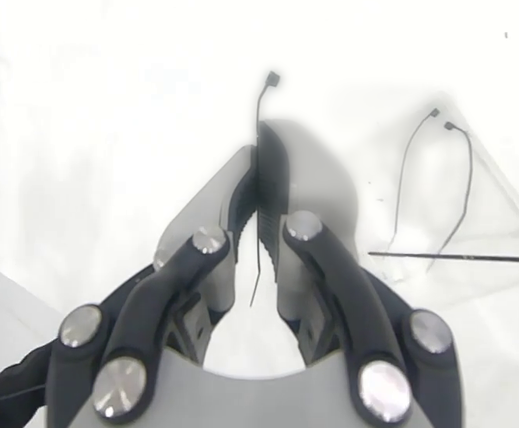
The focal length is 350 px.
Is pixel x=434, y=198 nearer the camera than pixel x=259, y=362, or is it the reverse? Pixel x=434, y=198
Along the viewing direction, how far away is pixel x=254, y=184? 0.116 m
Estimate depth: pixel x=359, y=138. 0.211 m
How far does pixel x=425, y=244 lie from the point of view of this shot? 0.213 m
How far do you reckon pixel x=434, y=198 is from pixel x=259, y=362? 0.180 m
